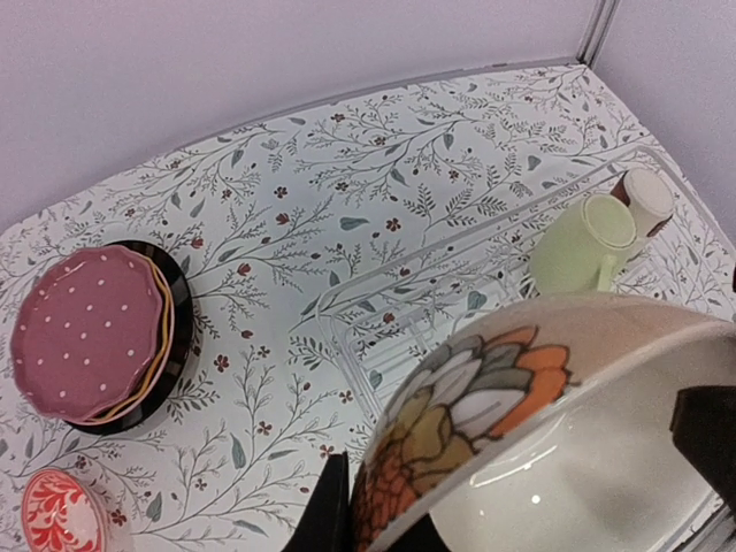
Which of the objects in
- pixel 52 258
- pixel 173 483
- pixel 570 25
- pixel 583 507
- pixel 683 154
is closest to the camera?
pixel 583 507

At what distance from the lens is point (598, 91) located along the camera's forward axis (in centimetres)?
55.7

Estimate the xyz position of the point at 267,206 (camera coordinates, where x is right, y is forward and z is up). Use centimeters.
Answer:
(-11.5, 45.1, 7.6)

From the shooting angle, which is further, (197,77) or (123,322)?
(197,77)

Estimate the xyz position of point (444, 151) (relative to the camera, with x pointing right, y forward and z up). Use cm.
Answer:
(10.3, 48.4, 15.4)

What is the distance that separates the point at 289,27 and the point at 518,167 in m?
0.347

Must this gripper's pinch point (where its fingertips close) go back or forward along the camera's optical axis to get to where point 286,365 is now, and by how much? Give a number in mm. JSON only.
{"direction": "forward", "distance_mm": 272}

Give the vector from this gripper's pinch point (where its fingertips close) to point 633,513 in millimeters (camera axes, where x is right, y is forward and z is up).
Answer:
(94, 3, -33)

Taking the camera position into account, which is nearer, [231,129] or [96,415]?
[96,415]

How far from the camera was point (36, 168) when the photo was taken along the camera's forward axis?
42.3 cm

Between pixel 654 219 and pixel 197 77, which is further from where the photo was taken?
pixel 197 77

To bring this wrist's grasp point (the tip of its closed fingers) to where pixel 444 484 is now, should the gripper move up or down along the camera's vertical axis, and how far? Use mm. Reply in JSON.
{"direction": "up", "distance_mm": 21}

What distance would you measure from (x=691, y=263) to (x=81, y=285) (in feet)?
2.480

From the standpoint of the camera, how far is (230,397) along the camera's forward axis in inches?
13.86

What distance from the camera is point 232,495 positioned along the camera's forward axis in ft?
1.013

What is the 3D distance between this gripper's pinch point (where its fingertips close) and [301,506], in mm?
271

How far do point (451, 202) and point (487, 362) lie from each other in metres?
0.400

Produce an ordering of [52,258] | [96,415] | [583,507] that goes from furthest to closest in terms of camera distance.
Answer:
1. [52,258]
2. [96,415]
3. [583,507]

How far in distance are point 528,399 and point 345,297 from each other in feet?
1.142

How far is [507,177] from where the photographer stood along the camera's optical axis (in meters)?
0.464

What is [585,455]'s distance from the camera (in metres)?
0.111

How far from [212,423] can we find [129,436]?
0.326 ft

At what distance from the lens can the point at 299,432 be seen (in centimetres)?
33.6

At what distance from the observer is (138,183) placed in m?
0.479

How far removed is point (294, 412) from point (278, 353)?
0.060 meters

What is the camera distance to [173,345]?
13.42 inches

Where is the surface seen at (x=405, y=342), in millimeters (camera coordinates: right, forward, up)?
(40, 374, -69)
